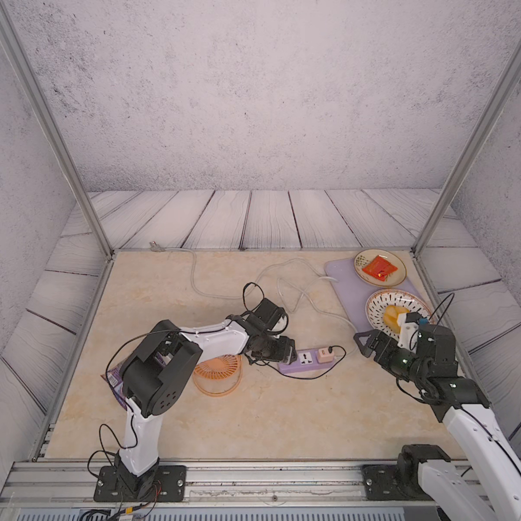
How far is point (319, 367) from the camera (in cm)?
90.6
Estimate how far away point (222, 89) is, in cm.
85.1
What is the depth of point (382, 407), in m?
0.864
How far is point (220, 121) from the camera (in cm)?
91.5
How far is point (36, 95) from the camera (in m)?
0.830
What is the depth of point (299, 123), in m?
0.919
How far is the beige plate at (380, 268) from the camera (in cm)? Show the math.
Edge pixels: (353, 264), (407, 272)
Physical span ≈ 18.0 cm
Apparent span = √((407 - 353)² + (272 - 264)²) = 55 px
Focal length ≈ 330 px
Depth = focal length · physical span / apparent span = 330 · 18.0 / 55 = 108.0 cm
